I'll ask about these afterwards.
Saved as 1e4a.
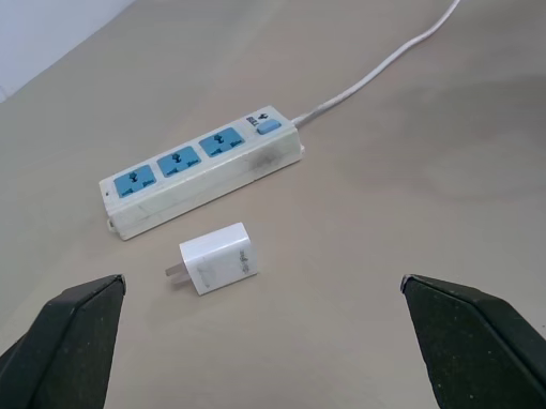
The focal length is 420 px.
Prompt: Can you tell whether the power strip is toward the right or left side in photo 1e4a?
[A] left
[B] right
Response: A

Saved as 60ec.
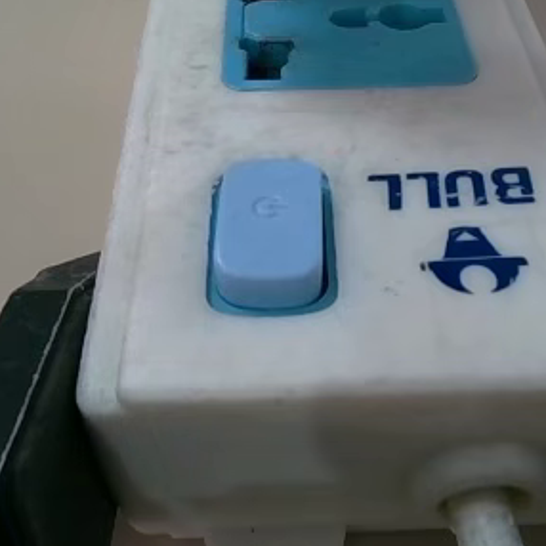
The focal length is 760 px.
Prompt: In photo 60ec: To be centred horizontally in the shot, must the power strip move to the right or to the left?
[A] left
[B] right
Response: A

